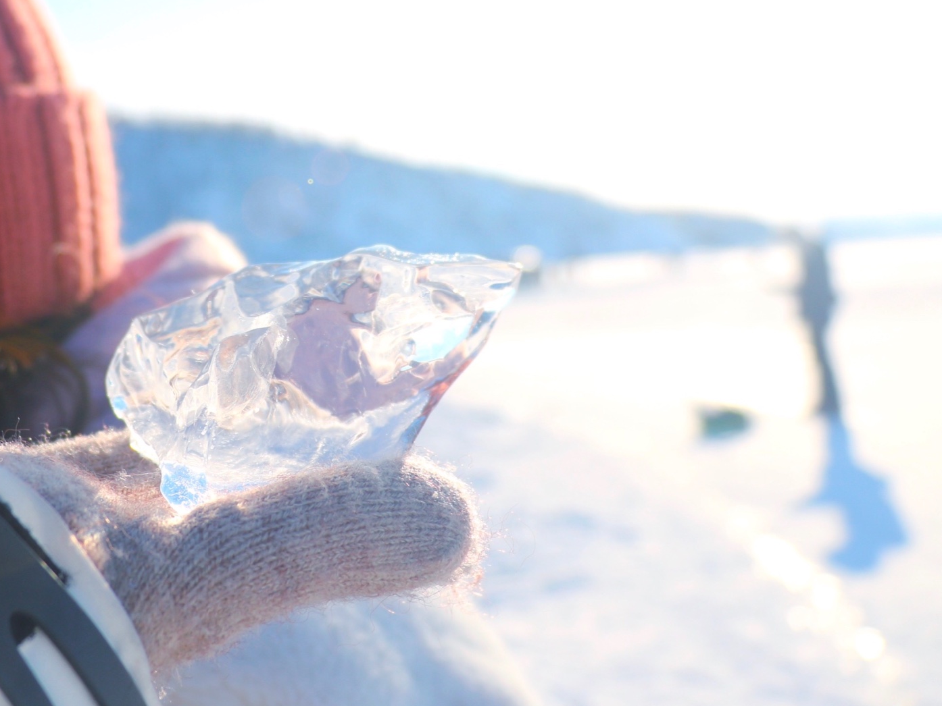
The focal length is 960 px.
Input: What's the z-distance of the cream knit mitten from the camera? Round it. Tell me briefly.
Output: 8 in or so.
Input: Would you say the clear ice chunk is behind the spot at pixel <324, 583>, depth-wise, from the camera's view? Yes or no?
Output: Yes.
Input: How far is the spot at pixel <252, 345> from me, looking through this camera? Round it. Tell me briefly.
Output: Around 10 in.
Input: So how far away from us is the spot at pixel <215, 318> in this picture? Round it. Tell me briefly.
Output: It's 10 in away.
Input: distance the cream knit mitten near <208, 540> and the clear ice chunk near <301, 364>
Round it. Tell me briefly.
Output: I get 2 in.
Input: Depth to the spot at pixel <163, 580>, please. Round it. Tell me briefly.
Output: The camera is 8 in from the spot at pixel <163, 580>.
